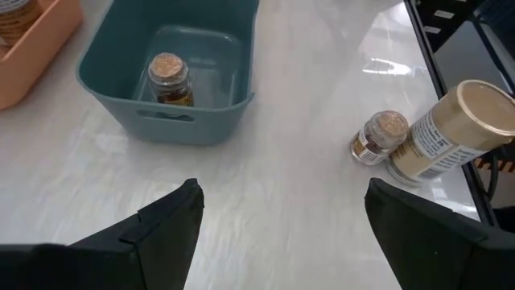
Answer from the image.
Would a small leftward shift of the gripper, as seen by the wrist camera, take it away from or toward the tan-lidded jar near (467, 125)? Away from
Would a small rightward step of the gripper, as seen by the wrist camera, shrink its side-to-side gap to the tan-lidded jar? Yes
